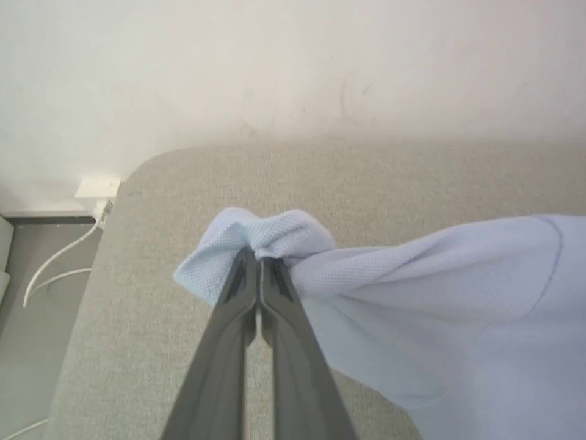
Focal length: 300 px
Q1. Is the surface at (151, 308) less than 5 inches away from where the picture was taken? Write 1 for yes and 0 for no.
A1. 0

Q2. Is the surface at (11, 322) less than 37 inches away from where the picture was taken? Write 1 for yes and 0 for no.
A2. 1

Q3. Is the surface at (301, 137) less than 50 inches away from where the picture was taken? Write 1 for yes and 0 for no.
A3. 1

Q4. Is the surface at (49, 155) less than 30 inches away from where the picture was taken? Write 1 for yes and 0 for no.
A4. 1

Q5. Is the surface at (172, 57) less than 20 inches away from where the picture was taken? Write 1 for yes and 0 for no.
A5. 1

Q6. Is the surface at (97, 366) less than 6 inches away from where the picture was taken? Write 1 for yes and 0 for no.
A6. 0

